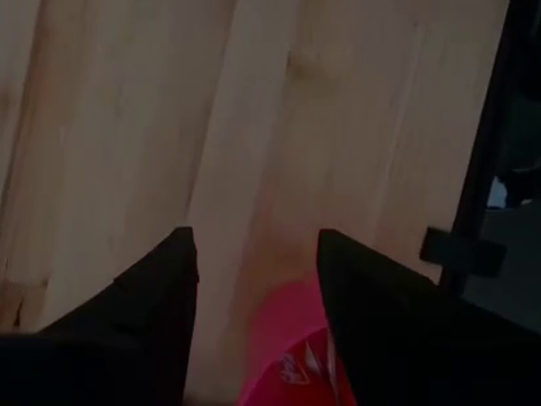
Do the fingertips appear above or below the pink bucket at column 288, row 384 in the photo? Above
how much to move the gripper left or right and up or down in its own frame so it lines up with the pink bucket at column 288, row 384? Right 3.8cm, down 19.5cm
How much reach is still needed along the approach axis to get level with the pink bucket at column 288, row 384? About 14.6cm
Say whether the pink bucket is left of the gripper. Nope
